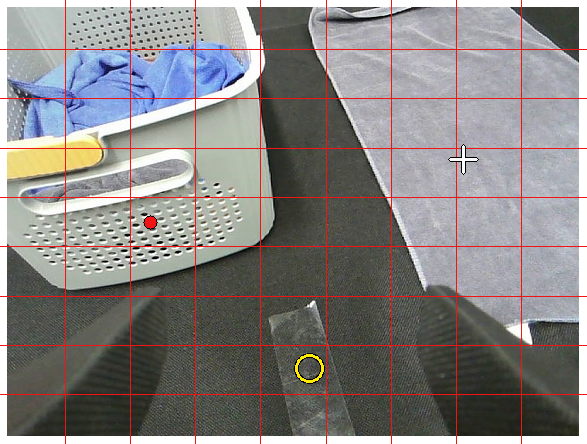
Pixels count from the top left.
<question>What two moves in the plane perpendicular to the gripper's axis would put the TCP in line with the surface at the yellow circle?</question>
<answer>Needs 1.7 centimeters right and 17.8 centimeters down to point at the surface at the yellow circle.</answer>
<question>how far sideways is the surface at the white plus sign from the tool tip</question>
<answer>Roughly 19.4 centimeters right.</answer>
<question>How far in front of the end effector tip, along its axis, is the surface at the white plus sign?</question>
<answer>About 36.8 centimeters.</answer>
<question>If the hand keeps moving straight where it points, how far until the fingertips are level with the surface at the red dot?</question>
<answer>Around 23.0 centimeters forward.</answer>
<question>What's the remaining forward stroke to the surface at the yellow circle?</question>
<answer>The surface at the yellow circle is 18.2 centimeters ahead.</answer>
